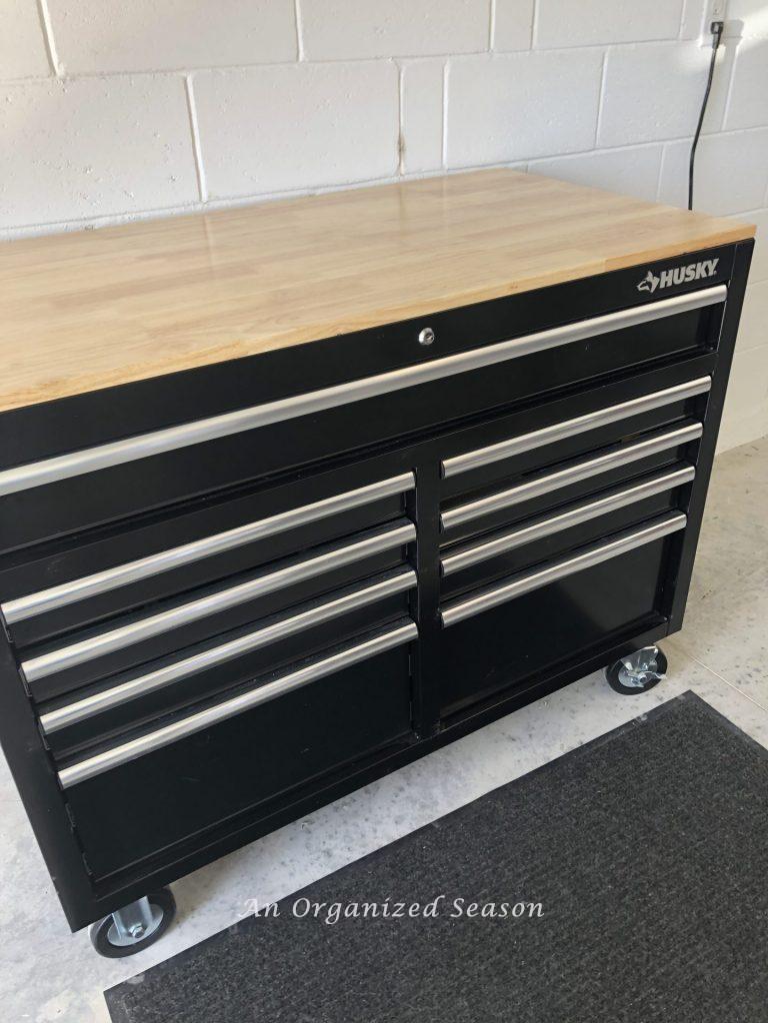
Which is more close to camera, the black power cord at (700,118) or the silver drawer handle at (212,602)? The silver drawer handle.
